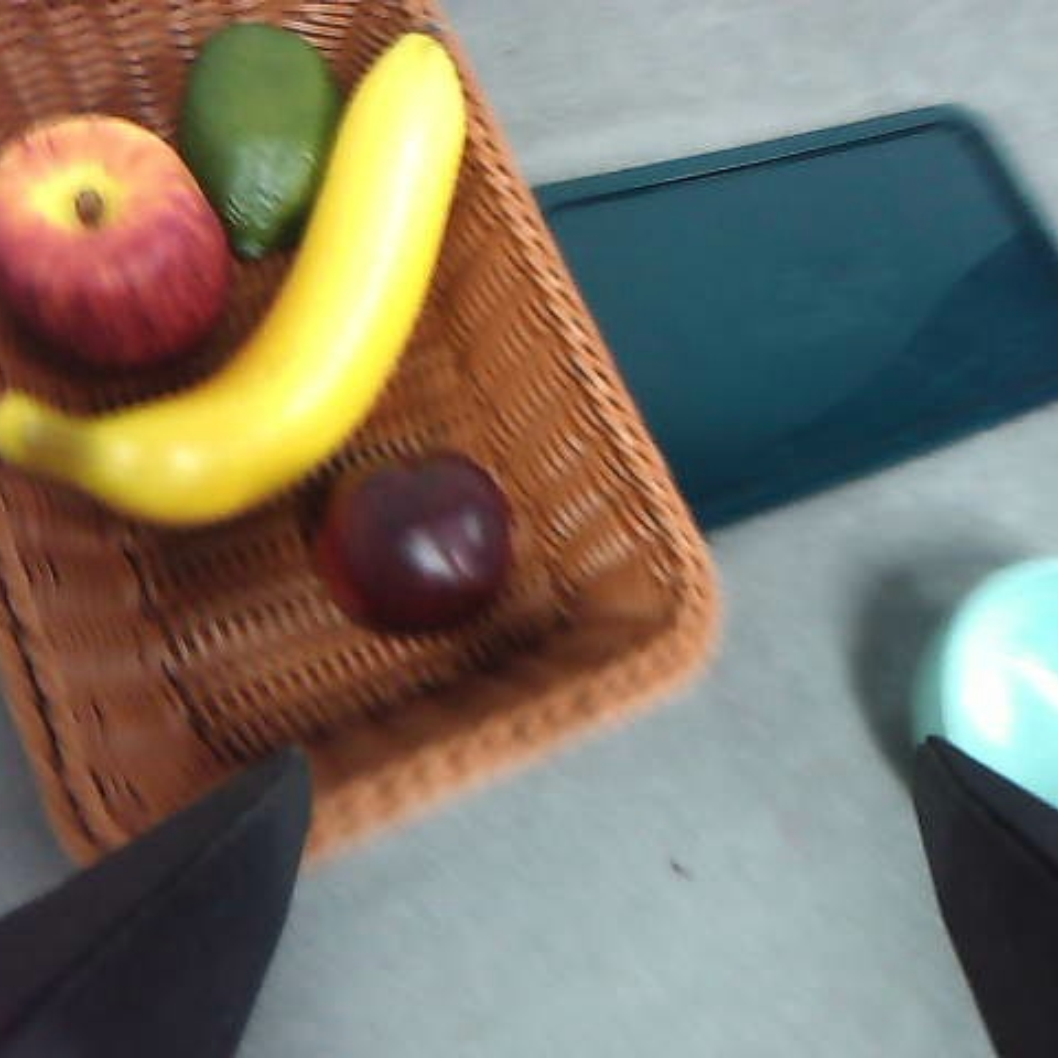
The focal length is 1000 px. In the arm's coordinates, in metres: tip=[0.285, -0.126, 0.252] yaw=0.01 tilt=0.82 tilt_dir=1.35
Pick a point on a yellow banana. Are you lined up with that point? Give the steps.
Yellow banana: pixel (294, 355)
Going straight down, the gripper lands at: (455, 910)
Gap right in the image: about -0.066 m
Gap up in the image: about 0.160 m
Image right, in the arm's axes = (cos(yaw), sin(yaw)) = (cos(0.01), sin(0.01)) = (1.000, 0.010)
Image up, in the arm's axes = (-sin(yaw), cos(yaw)) = (-0.010, 1.000)
Move = gap right * image right + gap up * image up = -0.066 * (1.000, 0.010) + 0.160 * (-0.010, 1.000) = (-0.068, 0.159) m
Goal = tip + move = (0.285, -0.126) + (-0.068, 0.159) = (0.217, 0.033) m
Length of the move = sqrt((-0.068)^2 + 0.159^2) = 0.173 m
Lined up (within 0.02 m)? 0.173 >= 0.02, so no
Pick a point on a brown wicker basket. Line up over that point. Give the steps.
Brown wicker basket: pixel (558, 397)
Going straight down, the gripper lands at: (455, 910)
Gap right in the image: about 0.021 m
Gap up in the image: about 0.163 m
Image right, in the arm's axes = (cos(yaw), sin(yaw)) = (cos(0.01), sin(0.01)) = (1.000, 0.010)
Image up, in the arm's axes = (-sin(yaw), cos(yaw)) = (-0.010, 1.000)
Move = gap right * image right + gap up * image up = 0.021 * (1.000, 0.010) + 0.163 * (-0.010, 1.000) = (0.019, 0.163) m
Goal = tip + move = (0.285, -0.126) + (0.019, 0.163) = (0.304, 0.037) m
Length of the move = sqrt(0.019^2 + 0.163^2) = 0.164 m
Lined up before moving (within 0.02 m)? 0.164 >= 0.02, so no
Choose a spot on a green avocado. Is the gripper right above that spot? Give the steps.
Green avocado: pixel (258, 131)
Going straight down, the gripper lands at: (455, 910)
Gap right in the image: about -0.085 m
Gap up in the image: about 0.234 m
Image right, in the arm's axes = (cos(yaw), sin(yaw)) = (cos(0.01), sin(0.01)) = (1.000, 0.010)
Image up, in the arm's axes = (-sin(yaw), cos(yaw)) = (-0.010, 1.000)
Move = gap right * image right + gap up * image up = -0.085 * (1.000, 0.010) + 0.234 * (-0.010, 1.000) = (-0.087, 0.233) m
Goal = tip + move = (0.285, -0.126) + (-0.087, 0.233) = (0.198, 0.107) m
Length of the move = sqrt((-0.087)^2 + 0.233^2) = 0.249 m
Lined up (within 0.02 m)? 0.249 >= 0.02, so no
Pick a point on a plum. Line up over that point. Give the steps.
Plum: pixel (417, 541)
Going straight down, the gripper lands at: (455, 910)
Gap right in the image: about -0.024 m
Gap up in the image: about 0.092 m
Image right, in the arm's axes = (cos(yaw), sin(yaw)) = (cos(0.01), sin(0.01)) = (1.000, 0.010)
Image up, in the arm's axes = (-sin(yaw), cos(yaw)) = (-0.010, 1.000)
Move = gap right * image right + gap up * image up = -0.024 * (1.000, 0.010) + 0.092 * (-0.010, 1.000) = (-0.025, 0.092) m
Goal = tip + move = (0.285, -0.126) + (-0.025, 0.092) = (0.260, -0.034) m
Length of the move = sqrt((-0.025)^2 + 0.092^2) = 0.095 m
Lined up before moving (within 0.02 m)? 0.095 >= 0.02, so no
